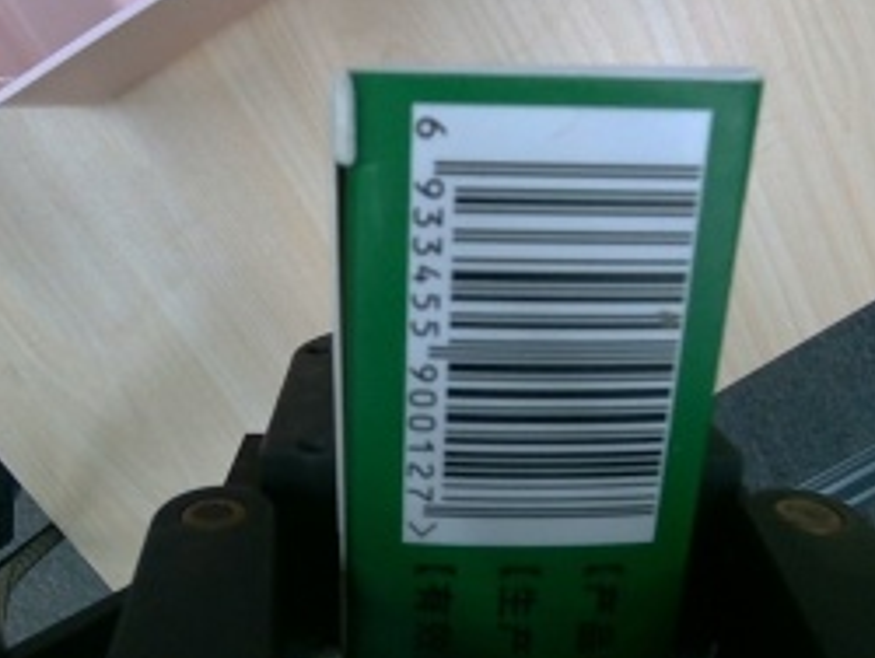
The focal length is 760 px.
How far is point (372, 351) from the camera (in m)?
0.064
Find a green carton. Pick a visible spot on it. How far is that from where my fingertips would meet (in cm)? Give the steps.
Where the fingertips would meet: at (458, 390), depth ≈ 11.2 cm
Green carton: at (533, 414), depth ≈ 6.6 cm
Forward = object depth - fingertip depth = 6.6 - 11.2 = -4.6 cm
Right of the fingertips ≈ 0.3 cm
Down from the fingertips ≈ -0.1 cm
Distance = √(forward² + right² + down²) = √((-4.6)² + 0.3² + (-0.1)²) = 4.6 cm
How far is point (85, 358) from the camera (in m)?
0.351
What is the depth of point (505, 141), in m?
0.059
